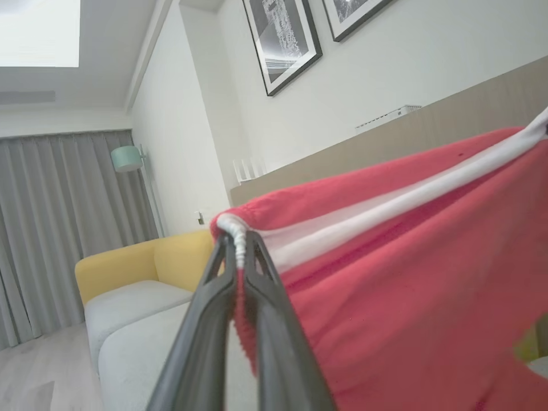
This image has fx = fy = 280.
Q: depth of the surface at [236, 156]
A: Approximately 186 cm.
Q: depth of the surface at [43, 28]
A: Approximately 183 cm.
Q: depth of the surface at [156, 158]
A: Approximately 276 cm.
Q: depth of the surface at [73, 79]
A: Approximately 247 cm.
